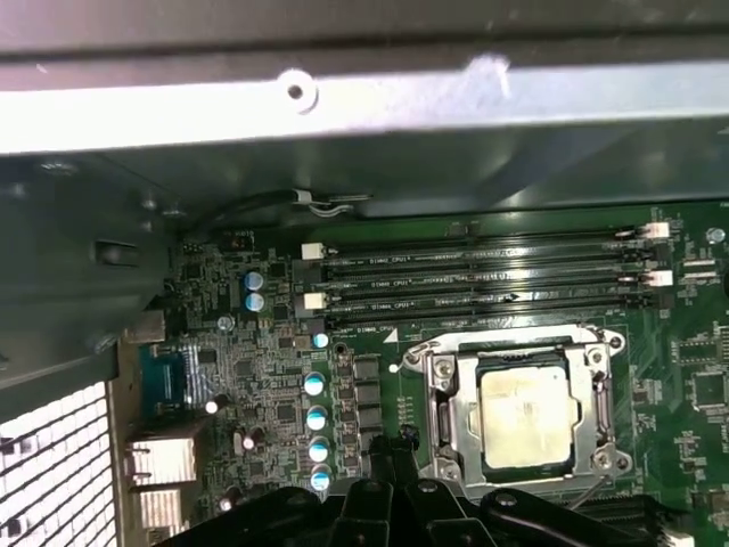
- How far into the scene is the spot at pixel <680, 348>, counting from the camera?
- 211 mm
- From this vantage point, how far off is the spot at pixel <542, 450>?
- 200 mm
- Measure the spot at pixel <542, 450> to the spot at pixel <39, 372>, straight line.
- 192 mm
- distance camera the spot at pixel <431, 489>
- 107 mm
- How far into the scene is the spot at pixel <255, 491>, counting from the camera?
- 202 mm
